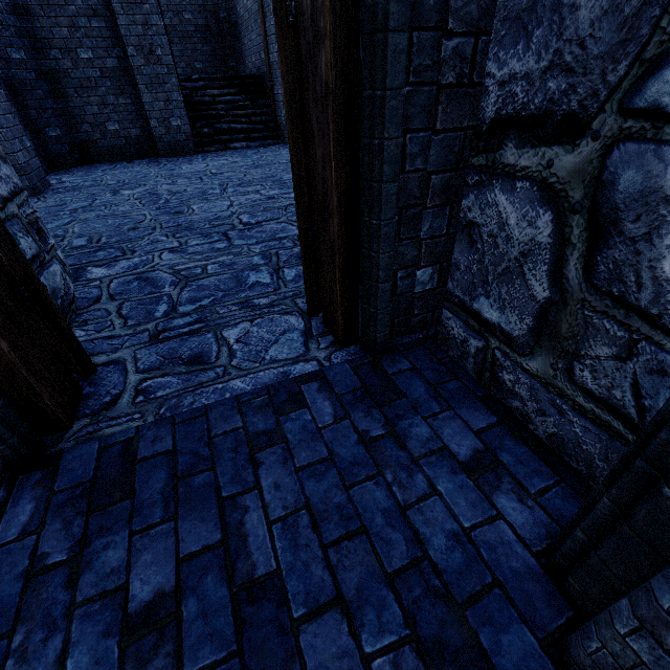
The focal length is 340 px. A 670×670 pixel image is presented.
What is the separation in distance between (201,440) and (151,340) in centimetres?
114

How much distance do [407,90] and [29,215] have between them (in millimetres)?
2893

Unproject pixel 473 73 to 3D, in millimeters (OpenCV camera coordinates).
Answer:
(672, -1265, 1623)

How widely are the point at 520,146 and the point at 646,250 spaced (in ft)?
2.14

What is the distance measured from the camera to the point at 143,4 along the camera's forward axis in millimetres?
7887

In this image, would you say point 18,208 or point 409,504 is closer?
point 409,504

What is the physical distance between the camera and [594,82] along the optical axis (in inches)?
44.1

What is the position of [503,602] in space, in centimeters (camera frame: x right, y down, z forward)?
(61, 97, 121)

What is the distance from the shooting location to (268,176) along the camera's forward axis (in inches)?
277

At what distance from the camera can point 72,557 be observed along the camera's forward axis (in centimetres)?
139

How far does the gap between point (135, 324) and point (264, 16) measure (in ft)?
35.7

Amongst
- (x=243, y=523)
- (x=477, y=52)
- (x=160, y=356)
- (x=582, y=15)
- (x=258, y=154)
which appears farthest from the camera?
(x=258, y=154)

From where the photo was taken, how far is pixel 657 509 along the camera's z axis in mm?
824

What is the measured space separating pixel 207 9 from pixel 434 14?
17.1m

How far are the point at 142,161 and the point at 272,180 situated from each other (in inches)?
200

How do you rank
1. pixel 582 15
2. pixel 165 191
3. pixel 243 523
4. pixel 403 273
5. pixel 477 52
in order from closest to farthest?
1. pixel 582 15
2. pixel 243 523
3. pixel 477 52
4. pixel 403 273
5. pixel 165 191

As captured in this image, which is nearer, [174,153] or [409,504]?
[409,504]

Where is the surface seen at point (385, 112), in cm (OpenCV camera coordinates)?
(22, -96, 145)

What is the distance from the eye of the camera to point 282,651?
3.71 feet

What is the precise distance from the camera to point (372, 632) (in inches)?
45.6

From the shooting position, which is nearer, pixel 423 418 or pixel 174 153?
pixel 423 418

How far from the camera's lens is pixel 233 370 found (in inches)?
89.0

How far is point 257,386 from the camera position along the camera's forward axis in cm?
213
